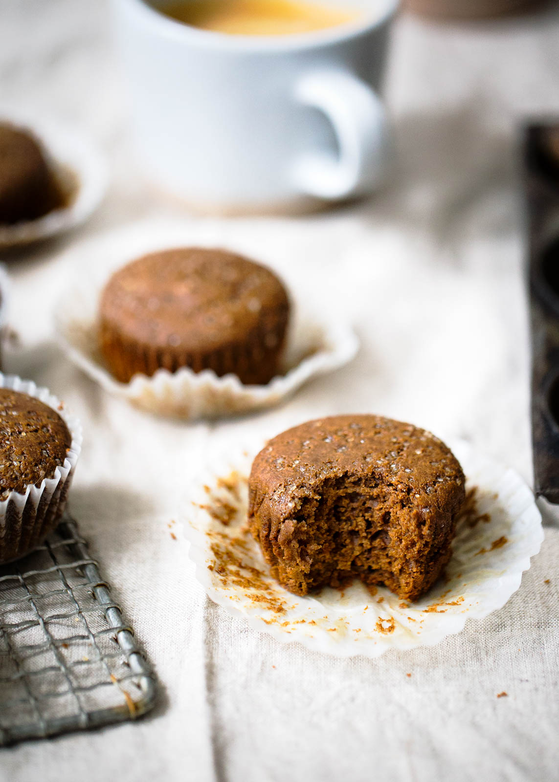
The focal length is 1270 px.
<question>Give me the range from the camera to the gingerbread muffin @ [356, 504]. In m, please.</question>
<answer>0.424</answer>
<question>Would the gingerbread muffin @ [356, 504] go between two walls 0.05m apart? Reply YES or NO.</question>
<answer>NO</answer>
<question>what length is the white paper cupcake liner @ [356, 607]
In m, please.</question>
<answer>0.114</answer>
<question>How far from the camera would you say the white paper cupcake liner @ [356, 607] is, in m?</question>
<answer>0.421</answer>
